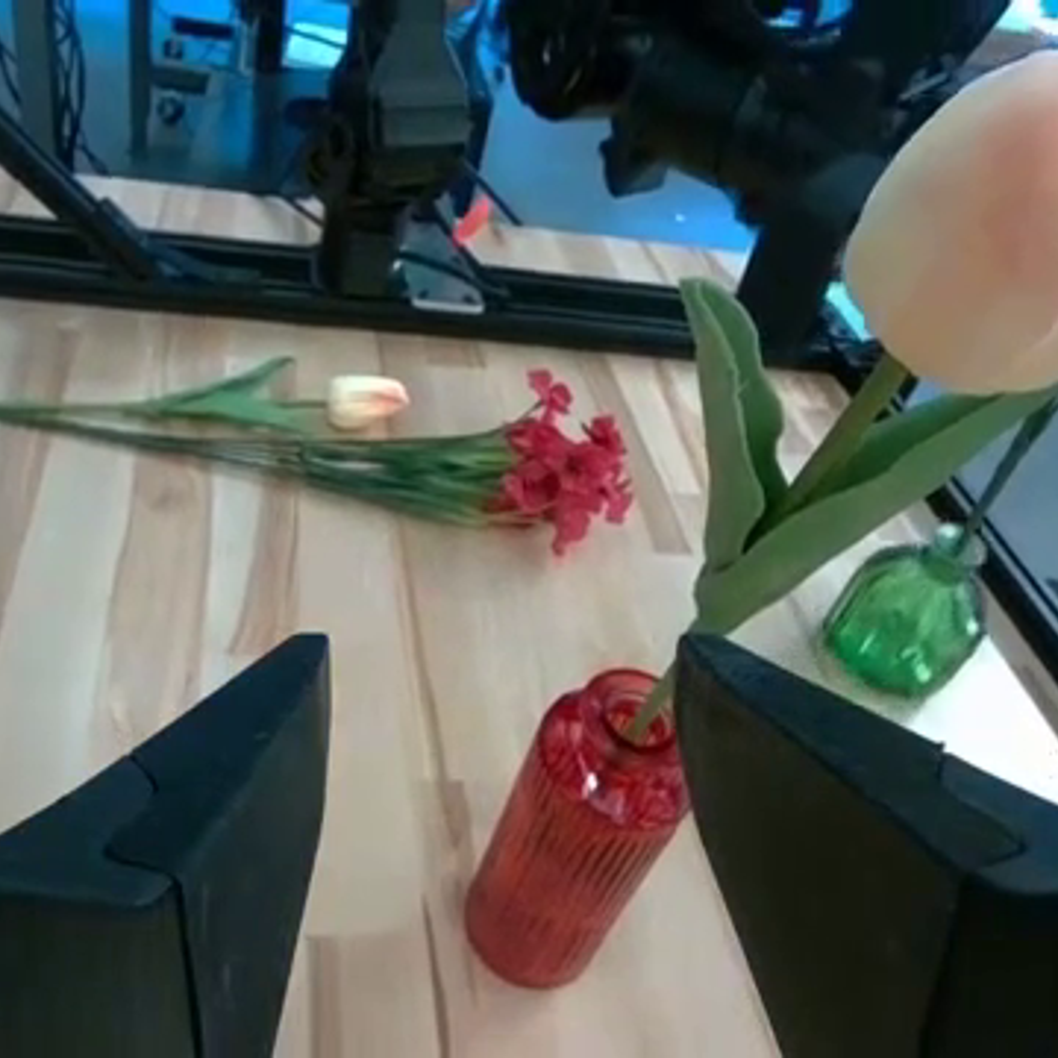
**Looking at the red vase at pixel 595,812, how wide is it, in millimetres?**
48 millimetres

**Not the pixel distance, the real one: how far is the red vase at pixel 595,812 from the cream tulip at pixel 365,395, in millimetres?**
326 millimetres

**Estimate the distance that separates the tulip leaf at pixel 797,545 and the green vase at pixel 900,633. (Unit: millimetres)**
344 millimetres

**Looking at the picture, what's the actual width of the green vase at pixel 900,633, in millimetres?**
67 millimetres

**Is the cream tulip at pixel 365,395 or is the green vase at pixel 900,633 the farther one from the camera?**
The cream tulip

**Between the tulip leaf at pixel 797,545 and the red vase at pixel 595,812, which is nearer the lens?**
The tulip leaf

